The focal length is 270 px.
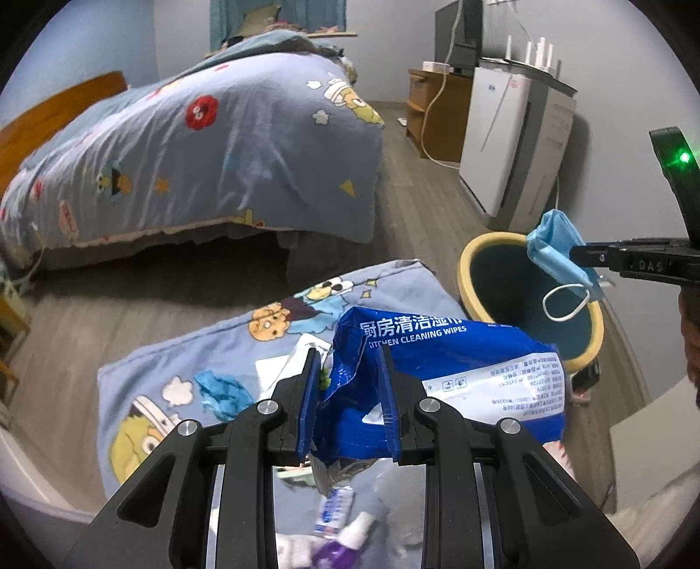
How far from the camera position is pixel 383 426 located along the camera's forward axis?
10.5 cm

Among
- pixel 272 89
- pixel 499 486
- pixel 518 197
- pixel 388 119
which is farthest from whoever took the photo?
pixel 388 119

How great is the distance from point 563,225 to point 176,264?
36.91 inches

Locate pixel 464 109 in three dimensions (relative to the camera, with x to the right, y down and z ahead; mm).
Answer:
(581, -913, 1054)

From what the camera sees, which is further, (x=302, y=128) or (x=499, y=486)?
(x=302, y=128)

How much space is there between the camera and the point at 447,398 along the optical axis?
0.359 feet

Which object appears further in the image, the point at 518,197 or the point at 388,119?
the point at 388,119

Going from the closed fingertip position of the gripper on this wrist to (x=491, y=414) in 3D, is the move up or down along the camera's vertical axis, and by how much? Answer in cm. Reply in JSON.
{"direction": "down", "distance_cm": 2.1}

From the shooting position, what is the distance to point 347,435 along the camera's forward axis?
10.4cm

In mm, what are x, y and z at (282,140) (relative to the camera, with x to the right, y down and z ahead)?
(-120, -264, 418)

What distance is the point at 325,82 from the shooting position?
1.296 ft

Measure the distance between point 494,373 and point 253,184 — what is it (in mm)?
484

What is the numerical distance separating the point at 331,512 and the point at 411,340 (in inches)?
7.39

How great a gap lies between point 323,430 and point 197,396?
0.769ft

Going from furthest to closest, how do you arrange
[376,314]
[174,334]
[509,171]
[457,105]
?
[457,105] > [509,171] > [174,334] > [376,314]

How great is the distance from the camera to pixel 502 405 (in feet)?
0.331

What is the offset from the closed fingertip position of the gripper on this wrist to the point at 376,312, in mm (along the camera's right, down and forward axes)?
(13, -23, 3)

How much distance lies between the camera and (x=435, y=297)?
1.121 ft

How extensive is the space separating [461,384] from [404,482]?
164 mm

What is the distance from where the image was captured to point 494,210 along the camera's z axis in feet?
2.674

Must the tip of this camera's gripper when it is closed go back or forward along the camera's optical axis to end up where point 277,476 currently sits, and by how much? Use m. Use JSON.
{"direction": "forward", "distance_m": 0.077}

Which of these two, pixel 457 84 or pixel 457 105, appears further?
pixel 457 105

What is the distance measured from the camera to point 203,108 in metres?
0.381

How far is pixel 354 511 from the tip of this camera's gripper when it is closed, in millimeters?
177

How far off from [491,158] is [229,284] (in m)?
0.934

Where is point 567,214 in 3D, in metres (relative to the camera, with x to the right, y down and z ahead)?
(0.770, -0.266, 0.700)

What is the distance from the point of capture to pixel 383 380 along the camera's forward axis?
0.095 m
